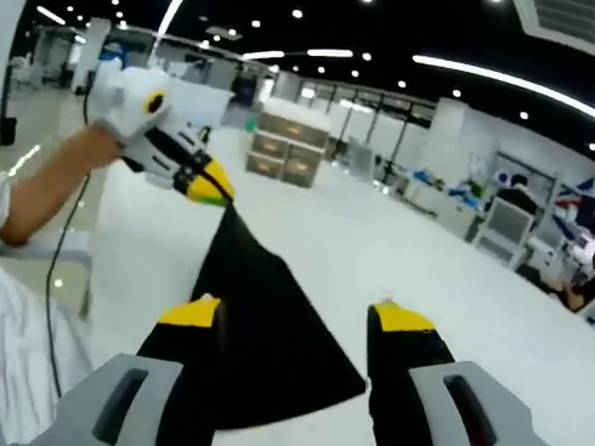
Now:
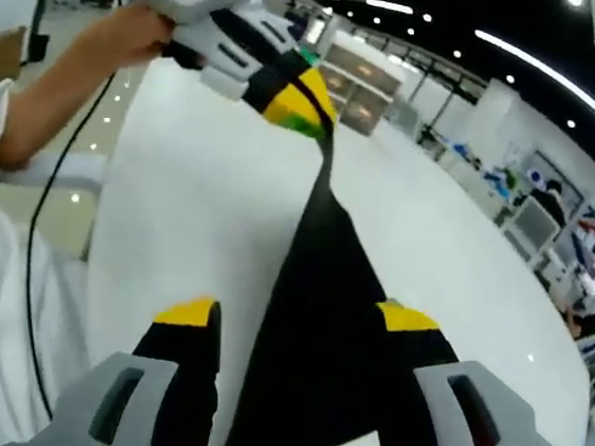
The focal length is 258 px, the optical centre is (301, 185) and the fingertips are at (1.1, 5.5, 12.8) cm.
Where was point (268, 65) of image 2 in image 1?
[184, 164]
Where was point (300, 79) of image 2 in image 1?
[205, 170]
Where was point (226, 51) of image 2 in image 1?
[157, 160]
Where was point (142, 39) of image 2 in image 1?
[106, 153]
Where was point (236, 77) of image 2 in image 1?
[164, 177]
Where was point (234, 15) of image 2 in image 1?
[160, 131]
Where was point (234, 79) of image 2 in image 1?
[164, 178]
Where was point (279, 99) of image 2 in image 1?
[193, 186]
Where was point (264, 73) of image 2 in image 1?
[181, 171]
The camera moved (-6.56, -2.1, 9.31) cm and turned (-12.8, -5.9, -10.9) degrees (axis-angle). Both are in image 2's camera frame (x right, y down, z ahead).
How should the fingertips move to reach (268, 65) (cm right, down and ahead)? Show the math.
Same point in image 1: (184, 164)
Lens distortion: too large to triangulate
Estimated depth ~ 15.9 cm
Right of the camera ~ -2.2 cm
Down from the camera ~ -8.1 cm
Offset = (right, down, depth) - fingertips = (-2.2, -8.1, 15.9) - (1.1, 5.5, 12.8) = (-3.3, -13.6, 3.1) cm
Would closing now pinch that exact spot? no
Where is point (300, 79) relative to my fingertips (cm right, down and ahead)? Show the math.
Same point in image 1: (205, 170)
Lens distortion: too large to triangulate
Estimated depth ~ 16.4 cm
Right of the camera ~ -0.1 cm
Down from the camera ~ -7.2 cm
Offset = (right, down, depth) - fingertips = (-0.1, -7.2, 16.4) - (1.1, 5.5, 12.8) = (-1.2, -12.7, 3.6) cm
Would closing now pinch that exact spot? no
